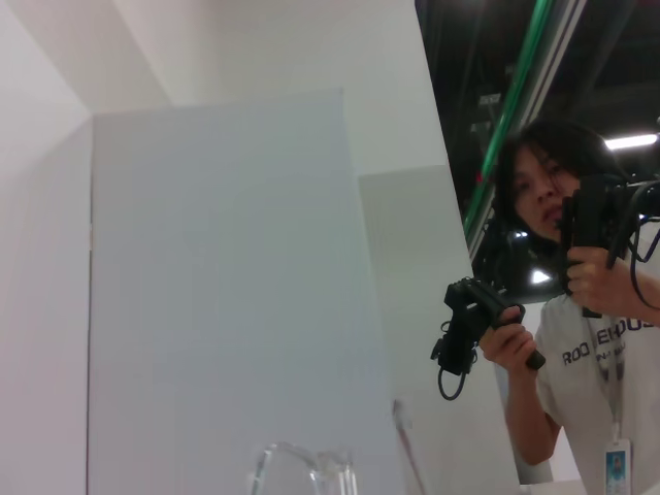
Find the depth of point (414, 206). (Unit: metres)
about 2.074 m
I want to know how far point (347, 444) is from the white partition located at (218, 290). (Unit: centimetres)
about 26.7 cm
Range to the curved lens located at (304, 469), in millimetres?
about 779 mm
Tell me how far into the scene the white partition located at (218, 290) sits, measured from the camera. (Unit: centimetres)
about 86.2 cm
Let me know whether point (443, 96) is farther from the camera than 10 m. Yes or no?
no
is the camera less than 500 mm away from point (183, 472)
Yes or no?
no
